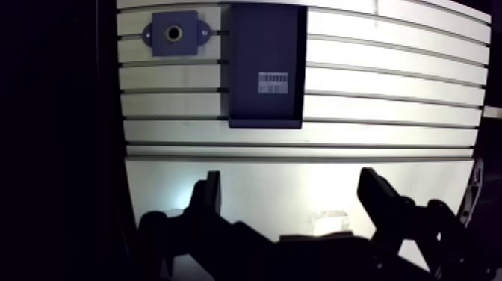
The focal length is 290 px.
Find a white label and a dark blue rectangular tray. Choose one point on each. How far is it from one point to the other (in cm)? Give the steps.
White label: pixel (273, 81), depth ≈ 48.1 cm
Dark blue rectangular tray: pixel (267, 45), depth ≈ 46.1 cm
Offset in the image plane ≈ 5.9 cm
Depth offset = 48.1 − 46.1 = 2.0 cm
Distance = √(offset in the image plane² + depth offset²) = √(5.9² + 2.0²) = 6.2 cm
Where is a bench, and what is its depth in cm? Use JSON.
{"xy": [388, 81], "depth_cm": 48.5}
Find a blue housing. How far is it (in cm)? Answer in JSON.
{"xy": [174, 33], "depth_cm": 43.9}
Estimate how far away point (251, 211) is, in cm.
56.4
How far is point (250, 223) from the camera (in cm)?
57.3
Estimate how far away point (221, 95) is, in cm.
49.7
